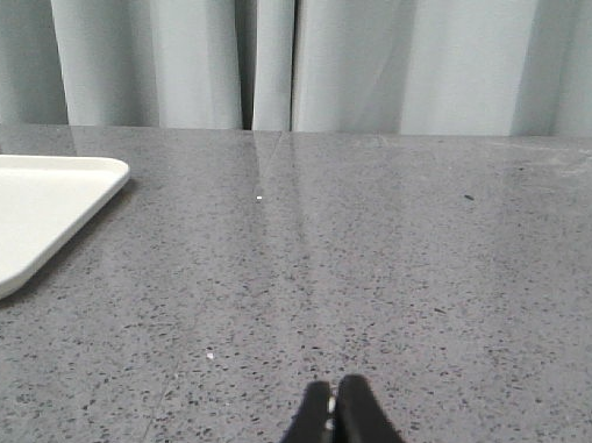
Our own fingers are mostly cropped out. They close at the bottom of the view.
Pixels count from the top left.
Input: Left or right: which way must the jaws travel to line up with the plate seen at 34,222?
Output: left
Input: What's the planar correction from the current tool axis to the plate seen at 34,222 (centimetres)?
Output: left 19.8 / down 3.5
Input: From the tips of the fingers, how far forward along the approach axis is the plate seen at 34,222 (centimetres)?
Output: 26.9
